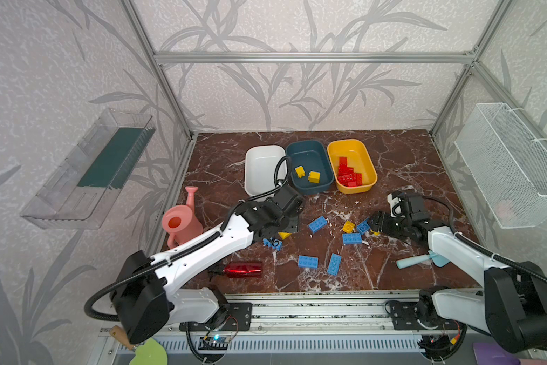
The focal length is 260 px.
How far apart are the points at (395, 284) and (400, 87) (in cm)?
76.1
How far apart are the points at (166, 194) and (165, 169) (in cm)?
10.4
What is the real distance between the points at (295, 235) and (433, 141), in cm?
83.1
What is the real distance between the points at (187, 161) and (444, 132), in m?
1.18
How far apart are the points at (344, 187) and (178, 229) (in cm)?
57.9
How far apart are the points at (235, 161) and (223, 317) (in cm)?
60.9
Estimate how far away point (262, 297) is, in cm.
80.4
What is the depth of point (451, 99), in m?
1.10
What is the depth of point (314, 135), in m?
1.22
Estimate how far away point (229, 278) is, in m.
0.82
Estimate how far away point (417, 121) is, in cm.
123.5
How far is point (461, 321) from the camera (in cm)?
56.3
